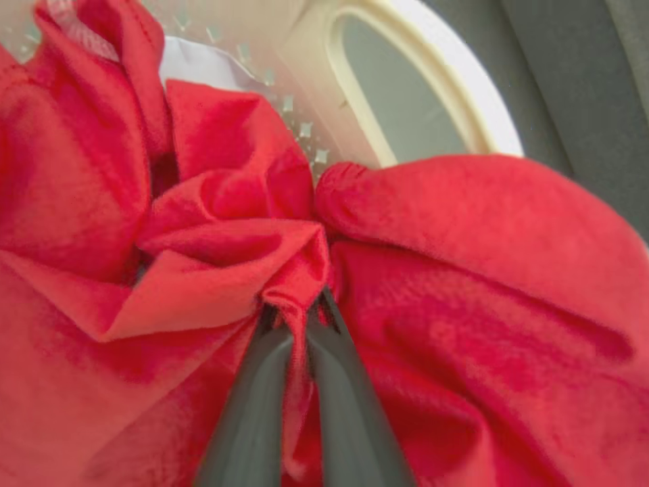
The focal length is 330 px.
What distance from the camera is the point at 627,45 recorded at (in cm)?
20.0

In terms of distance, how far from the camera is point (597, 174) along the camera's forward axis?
262mm

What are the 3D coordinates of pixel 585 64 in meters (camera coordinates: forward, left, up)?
(0.224, -0.168, 0.115)

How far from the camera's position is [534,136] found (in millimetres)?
296

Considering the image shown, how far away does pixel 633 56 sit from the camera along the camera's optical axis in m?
0.201

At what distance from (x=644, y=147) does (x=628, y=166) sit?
0.017 metres

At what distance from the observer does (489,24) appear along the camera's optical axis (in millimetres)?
269

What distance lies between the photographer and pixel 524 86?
0.905ft

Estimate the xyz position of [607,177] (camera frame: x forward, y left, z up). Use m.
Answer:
(0.255, -0.207, 0.048)

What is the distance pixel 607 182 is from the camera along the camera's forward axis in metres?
0.257

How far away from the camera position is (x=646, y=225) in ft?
0.812

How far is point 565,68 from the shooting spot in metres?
0.237

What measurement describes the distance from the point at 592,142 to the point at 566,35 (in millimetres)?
77

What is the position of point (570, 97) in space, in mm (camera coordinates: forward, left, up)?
(246, -173, 103)
